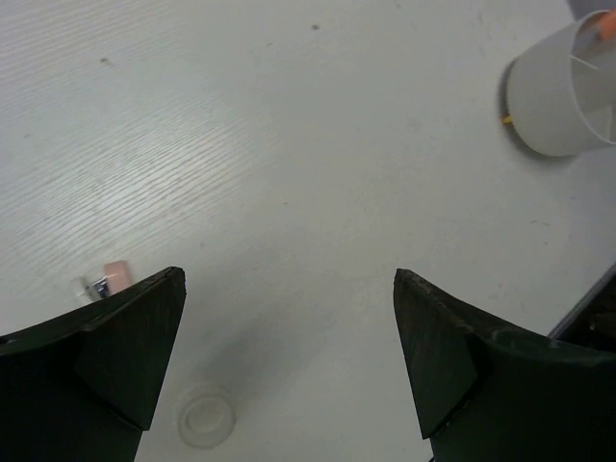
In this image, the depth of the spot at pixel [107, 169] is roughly 0.32 m.
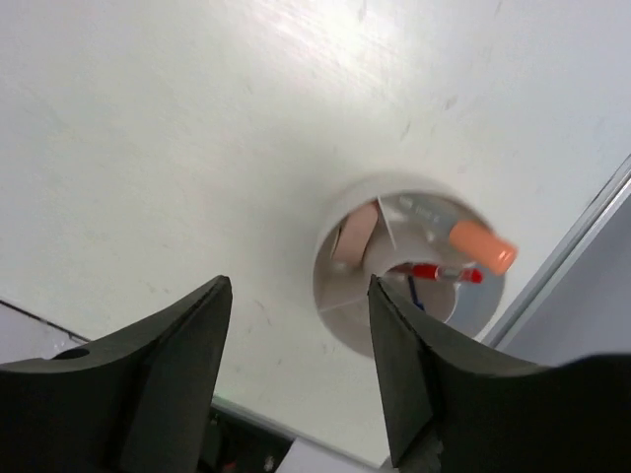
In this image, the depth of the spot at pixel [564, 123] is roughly 0.34 m.
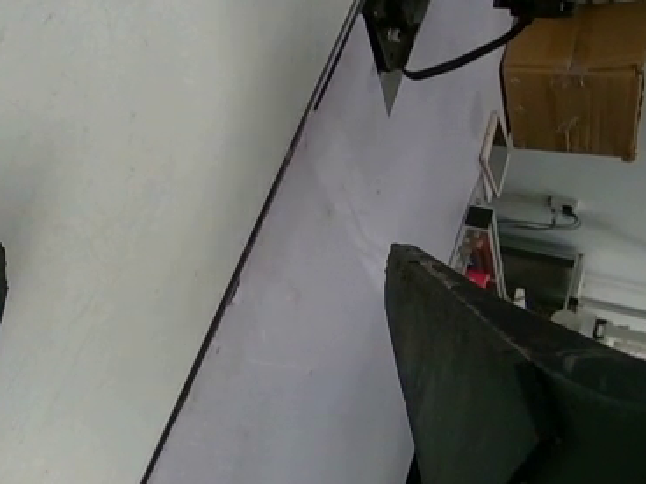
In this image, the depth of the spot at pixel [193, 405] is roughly 0.38 m.
